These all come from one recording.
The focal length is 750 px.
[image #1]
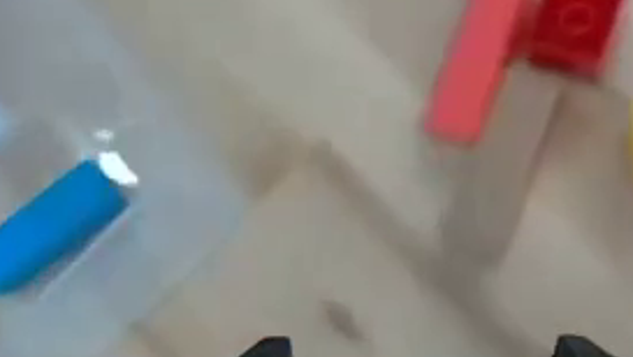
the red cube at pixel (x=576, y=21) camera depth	12in.
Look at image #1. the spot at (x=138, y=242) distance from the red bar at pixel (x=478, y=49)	7in.
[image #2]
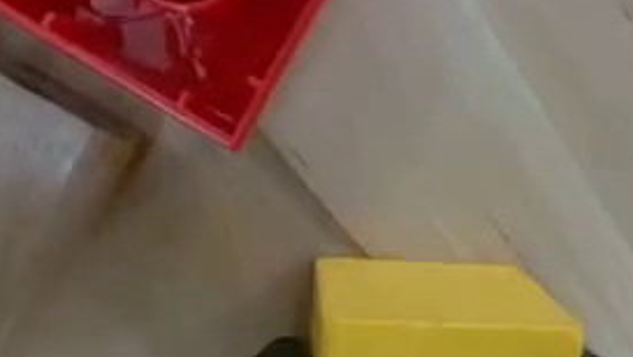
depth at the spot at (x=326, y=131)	4in.
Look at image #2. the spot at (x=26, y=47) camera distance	4in.
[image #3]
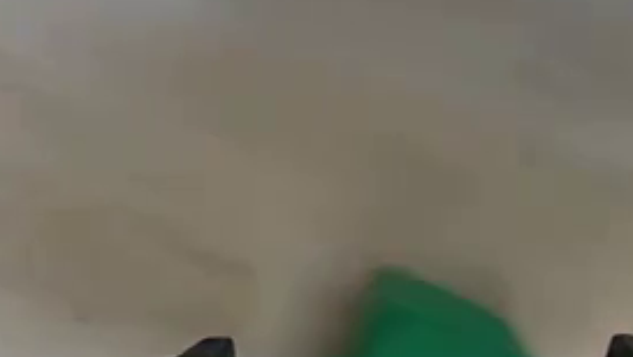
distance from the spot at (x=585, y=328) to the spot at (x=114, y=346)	3in.
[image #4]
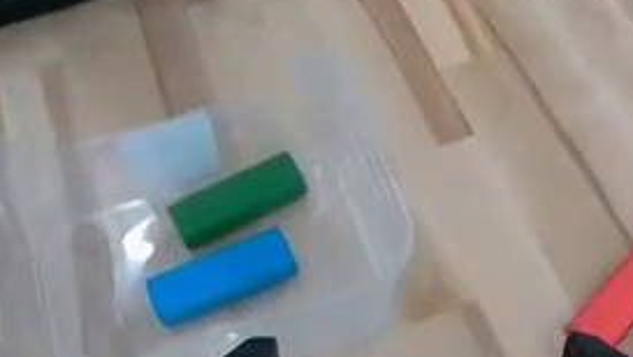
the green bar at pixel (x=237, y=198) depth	16in.
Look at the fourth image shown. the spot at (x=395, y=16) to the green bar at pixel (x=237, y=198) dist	7in.
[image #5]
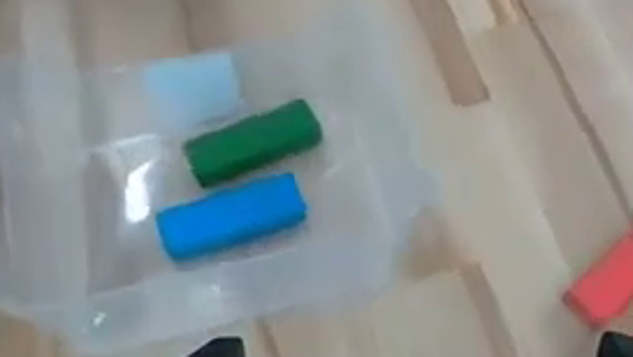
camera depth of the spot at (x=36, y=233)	17in.
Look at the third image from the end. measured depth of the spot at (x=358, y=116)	4in.
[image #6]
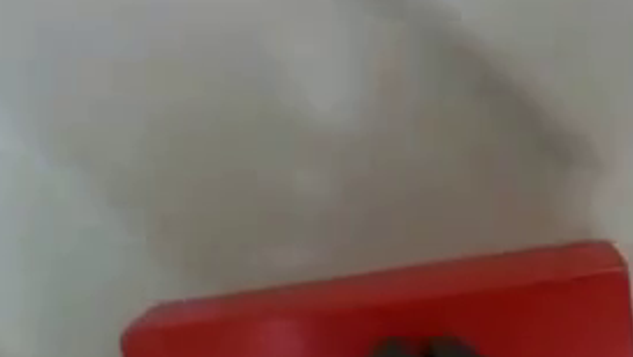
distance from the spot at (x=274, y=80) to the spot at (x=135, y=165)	1in.
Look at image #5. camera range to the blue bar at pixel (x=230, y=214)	16in.
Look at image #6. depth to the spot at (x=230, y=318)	5in.
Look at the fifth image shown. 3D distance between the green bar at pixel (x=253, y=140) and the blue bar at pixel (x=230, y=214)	2in.
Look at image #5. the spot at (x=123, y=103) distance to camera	18in.
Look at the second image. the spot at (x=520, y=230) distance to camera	4in.
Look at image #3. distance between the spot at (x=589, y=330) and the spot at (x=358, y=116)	2in.
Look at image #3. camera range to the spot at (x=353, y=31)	4in.
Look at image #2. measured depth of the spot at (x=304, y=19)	3in.
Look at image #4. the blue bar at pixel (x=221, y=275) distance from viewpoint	15in.
